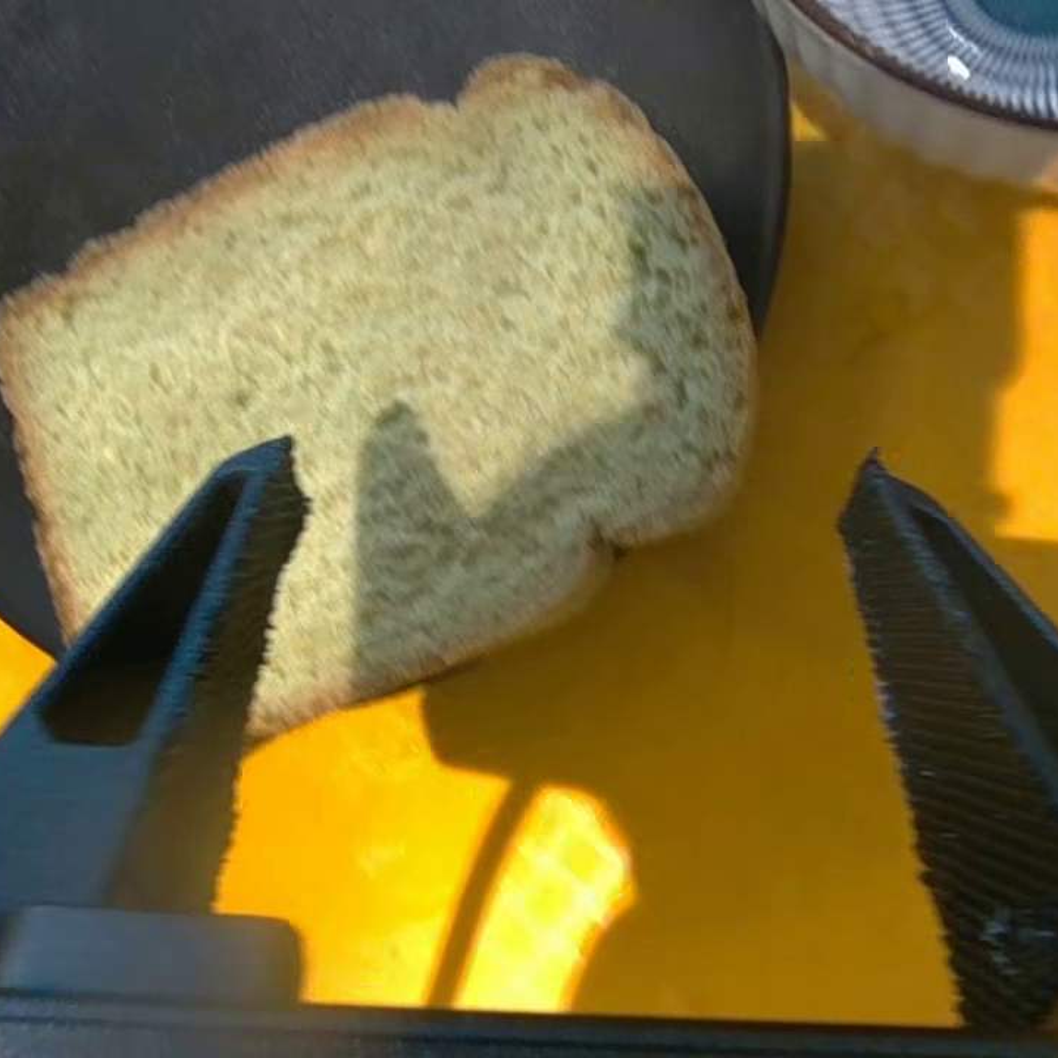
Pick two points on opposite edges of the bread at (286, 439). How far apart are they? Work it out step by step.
True span ≈ 13.3 cm
Edge pixels: (41, 553), (720, 240)
Span in pixels = √((720 − 41)² + (553 − 240)²) = 748 px
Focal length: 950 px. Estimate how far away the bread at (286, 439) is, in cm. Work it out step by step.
Depth = focal length × true span ÷ span in pixels = 950 × 13.3 ÷ 748 = 16.9 cm
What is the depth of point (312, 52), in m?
0.188
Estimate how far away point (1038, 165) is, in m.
0.125
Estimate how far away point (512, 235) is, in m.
0.159
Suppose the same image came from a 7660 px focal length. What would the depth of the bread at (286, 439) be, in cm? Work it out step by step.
Depth = focal length × true span ÷ span in pixels = 7660 × 13.3 ÷ 748 = 136.2 cm
